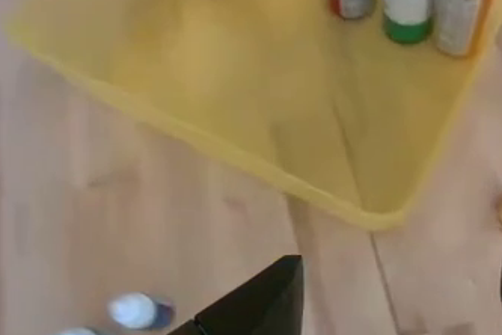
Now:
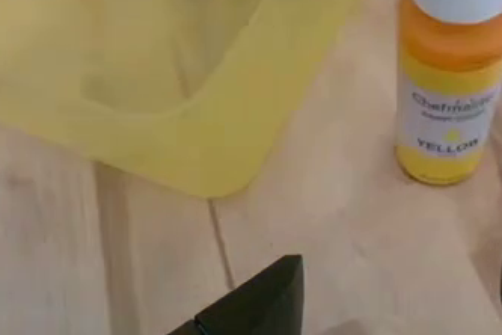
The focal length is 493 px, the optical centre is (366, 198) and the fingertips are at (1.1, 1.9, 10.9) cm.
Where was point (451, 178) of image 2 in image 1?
out of view
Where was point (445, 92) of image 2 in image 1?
out of view
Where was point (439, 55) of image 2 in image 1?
out of view
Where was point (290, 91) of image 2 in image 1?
[426, 155]
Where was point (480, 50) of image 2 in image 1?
out of view
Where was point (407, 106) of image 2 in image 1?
out of view
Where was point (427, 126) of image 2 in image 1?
out of view
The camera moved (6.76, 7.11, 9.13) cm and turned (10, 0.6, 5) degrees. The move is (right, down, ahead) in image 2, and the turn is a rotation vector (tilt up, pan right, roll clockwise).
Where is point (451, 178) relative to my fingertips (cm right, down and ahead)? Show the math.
In image 1: out of view, so can't triangulate
Estimated depth ≈ 19.2 cm
Right of the camera = (x − centre x) × depth / focal length = (451 − 366) × 19.2 / 493 = 3.3 cm
Down from the camera = (y − centre y) × depth / focal length = (178 − 198) × 19.2 / 493 = -0.8 cm
From the fingertips = (right, down, depth) − fingertips = (3.3, -0.8, 19.2) − (1.1, 1.9, 10.9) = (2.2, -2.7, 8.3) cm
Between the fingers? no
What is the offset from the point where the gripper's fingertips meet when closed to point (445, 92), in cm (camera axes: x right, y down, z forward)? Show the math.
In image 1: out of view, so can't triangulate
Estimated depth ≈ 14.7 cm
Right of the camera = (x − centre x) × depth / focal length = (445 − 366) × 14.7 / 493 = 2.4 cm
Down from the camera = (y − centre y) × depth / focal length = (92 − 198) × 14.7 / 493 = -3.2 cm
From the fingertips = (right, down, depth) − fingertips = (2.4, -3.2, 14.7) − (1.1, 1.9, 10.9) = (1.3, -5.1, 3.8) cm
Between the fingers? no
